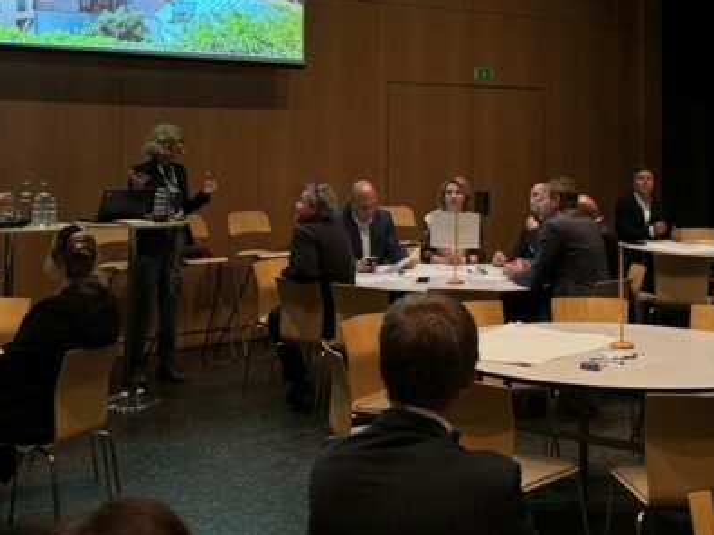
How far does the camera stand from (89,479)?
5751 mm

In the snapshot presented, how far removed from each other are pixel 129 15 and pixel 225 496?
13.9ft

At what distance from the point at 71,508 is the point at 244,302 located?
169 inches

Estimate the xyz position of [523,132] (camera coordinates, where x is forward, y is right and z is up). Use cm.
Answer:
(1130, 169, 136)

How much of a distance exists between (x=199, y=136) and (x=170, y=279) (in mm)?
1630

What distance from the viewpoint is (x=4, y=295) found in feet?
25.5

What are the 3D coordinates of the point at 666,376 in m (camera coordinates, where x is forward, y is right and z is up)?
(4.29, 1.18, -0.42)

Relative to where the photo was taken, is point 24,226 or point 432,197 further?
point 432,197

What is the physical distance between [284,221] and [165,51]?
1842 mm

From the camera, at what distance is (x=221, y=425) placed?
6.79 metres

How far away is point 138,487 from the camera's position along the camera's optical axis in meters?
5.59

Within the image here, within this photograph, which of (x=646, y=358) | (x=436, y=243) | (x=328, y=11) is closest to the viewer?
(x=646, y=358)

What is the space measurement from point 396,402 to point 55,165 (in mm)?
6324

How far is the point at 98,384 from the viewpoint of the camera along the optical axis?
4.85 meters

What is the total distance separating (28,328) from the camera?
4.74 metres

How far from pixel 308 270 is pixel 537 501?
2043 mm

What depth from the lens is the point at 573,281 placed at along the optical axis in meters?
6.73

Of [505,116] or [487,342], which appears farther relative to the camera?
[505,116]

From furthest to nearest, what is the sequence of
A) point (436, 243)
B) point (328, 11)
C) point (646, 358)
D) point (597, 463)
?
point (328, 11)
point (436, 243)
point (597, 463)
point (646, 358)

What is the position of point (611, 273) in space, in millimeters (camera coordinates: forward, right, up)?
(7907, 1804, -44)

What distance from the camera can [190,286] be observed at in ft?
29.9

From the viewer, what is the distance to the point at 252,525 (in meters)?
5.04

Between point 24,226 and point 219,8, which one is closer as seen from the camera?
point 24,226
